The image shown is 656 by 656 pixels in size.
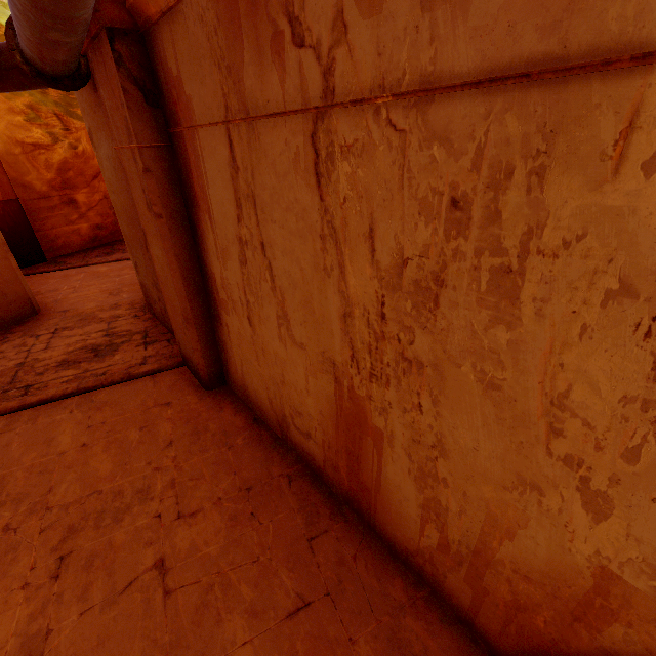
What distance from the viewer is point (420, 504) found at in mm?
2213

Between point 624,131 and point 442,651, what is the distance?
2.99m

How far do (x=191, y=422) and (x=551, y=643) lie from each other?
3771mm

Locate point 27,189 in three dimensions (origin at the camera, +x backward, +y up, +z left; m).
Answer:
(-9.98, 4.22, 9.15)

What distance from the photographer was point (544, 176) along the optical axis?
3.50 feet

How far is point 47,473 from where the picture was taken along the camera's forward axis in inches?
139

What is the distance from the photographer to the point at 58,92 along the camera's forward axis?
1067cm

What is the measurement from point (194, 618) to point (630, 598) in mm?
2655

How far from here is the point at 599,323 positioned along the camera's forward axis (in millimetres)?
1096

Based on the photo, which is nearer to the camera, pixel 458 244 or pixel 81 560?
pixel 458 244

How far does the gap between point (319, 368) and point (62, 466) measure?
128 inches

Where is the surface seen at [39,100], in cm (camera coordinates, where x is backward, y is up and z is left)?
(-1015, 702, 893)

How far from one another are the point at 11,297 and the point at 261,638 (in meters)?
7.79

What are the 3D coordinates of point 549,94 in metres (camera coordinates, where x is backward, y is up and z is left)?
(-0.99, 0.70, -0.67)

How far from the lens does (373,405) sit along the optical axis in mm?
2221

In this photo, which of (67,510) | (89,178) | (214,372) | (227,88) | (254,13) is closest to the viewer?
(254,13)

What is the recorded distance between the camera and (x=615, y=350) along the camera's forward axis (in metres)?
1.09

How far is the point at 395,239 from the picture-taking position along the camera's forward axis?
1.60 metres

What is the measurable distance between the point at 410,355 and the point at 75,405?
4803mm

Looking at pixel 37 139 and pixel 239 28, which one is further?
pixel 37 139

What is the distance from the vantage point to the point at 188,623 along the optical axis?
2.37 meters

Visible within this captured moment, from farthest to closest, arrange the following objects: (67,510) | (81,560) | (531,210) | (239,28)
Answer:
(67,510), (81,560), (239,28), (531,210)

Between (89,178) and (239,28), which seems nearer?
(239,28)
